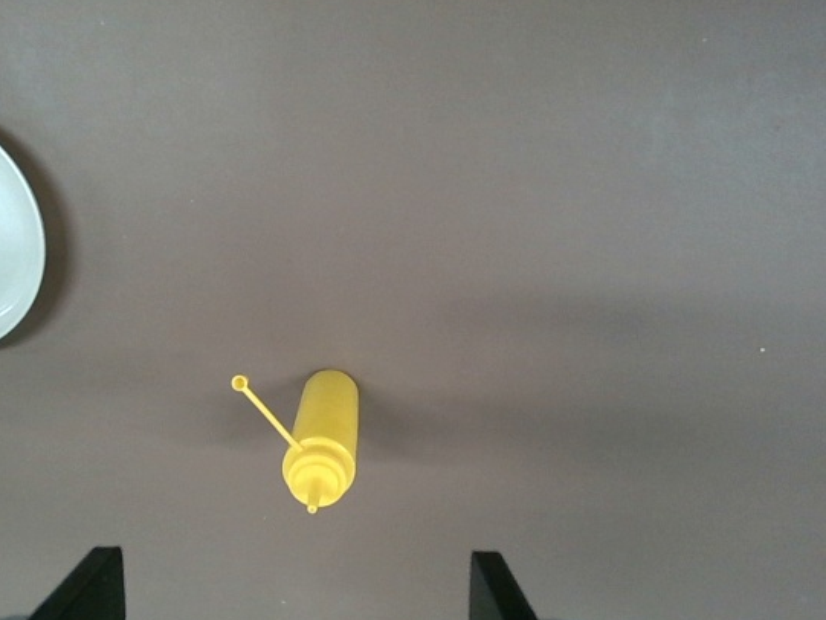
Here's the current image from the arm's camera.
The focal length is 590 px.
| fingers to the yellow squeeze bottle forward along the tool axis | 209 mm |
